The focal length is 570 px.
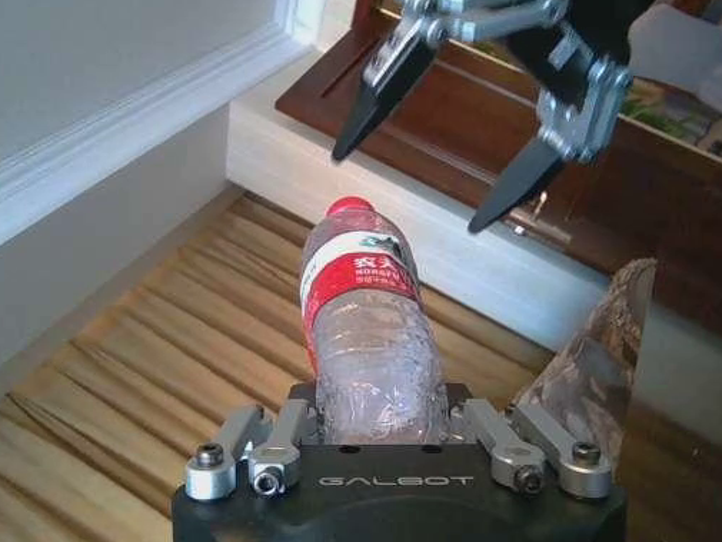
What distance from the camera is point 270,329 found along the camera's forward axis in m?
2.175

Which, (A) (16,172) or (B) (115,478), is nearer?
(A) (16,172)

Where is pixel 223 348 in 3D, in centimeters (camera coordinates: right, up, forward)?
(-50.9, -28.6, 208.1)

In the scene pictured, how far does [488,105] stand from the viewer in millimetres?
1883

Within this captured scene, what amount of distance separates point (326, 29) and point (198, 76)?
55.8 centimetres

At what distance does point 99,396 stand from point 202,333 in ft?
1.354

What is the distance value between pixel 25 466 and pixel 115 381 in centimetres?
36.2

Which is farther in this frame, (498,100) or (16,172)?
(498,100)

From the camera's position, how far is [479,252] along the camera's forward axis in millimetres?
1954

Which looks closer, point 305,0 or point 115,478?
point 115,478

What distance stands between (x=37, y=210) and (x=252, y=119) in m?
0.899

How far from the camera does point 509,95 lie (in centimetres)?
186.8

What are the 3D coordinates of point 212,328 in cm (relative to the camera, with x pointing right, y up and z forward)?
(-56.6, -21.7, 213.3)

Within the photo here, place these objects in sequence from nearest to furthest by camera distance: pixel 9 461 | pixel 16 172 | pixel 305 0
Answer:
pixel 16 172
pixel 9 461
pixel 305 0

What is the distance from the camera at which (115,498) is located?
5.463ft

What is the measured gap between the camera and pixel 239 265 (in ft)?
7.695

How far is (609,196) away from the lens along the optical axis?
1777mm

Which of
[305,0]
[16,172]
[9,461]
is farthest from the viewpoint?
[305,0]

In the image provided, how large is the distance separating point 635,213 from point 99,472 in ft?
6.067

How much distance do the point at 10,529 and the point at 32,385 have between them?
0.463 metres

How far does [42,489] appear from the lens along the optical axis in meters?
1.655

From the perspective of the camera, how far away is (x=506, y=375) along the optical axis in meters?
2.141

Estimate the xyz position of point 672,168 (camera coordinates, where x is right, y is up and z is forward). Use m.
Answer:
(0.957, 0.317, 1.733)
